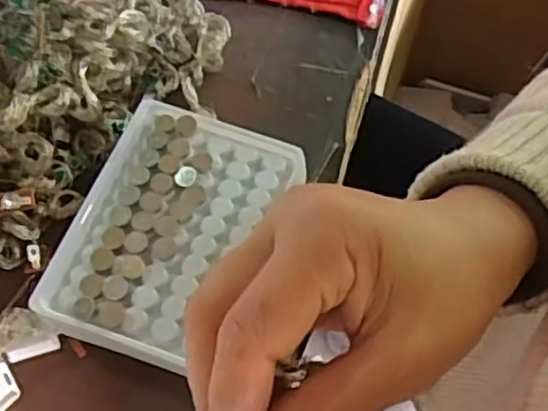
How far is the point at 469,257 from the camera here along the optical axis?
0.729ft

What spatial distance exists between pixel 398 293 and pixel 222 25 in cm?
28.0

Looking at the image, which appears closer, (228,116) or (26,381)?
(26,381)

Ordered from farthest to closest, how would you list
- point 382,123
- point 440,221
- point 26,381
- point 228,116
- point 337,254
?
point 382,123
point 228,116
point 26,381
point 440,221
point 337,254

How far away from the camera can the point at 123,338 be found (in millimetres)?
324

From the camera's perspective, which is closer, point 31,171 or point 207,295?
point 207,295

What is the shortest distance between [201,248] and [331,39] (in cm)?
18.1

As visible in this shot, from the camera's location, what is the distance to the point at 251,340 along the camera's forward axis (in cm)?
19.6

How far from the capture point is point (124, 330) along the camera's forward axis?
32.5 centimetres

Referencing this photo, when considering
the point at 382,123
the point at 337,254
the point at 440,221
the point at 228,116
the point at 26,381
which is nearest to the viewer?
the point at 337,254

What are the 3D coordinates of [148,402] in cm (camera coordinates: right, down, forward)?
(-6.1, 9.6, 33.7)

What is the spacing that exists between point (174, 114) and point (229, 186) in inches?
2.04

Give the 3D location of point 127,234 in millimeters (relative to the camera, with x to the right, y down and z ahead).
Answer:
(-72, 14, 342)

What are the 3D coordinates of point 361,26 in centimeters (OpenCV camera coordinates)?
(5.7, -11.7, 45.1)

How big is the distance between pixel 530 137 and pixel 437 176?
4.0 centimetres

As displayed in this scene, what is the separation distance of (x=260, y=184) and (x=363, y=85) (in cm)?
11.4

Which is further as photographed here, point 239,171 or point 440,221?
point 239,171

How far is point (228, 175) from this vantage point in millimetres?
366

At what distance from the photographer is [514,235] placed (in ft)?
0.786

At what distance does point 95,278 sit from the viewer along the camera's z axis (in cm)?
33.2

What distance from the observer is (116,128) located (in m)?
0.380

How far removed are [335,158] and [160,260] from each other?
0.127 meters

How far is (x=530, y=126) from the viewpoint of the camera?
285 mm
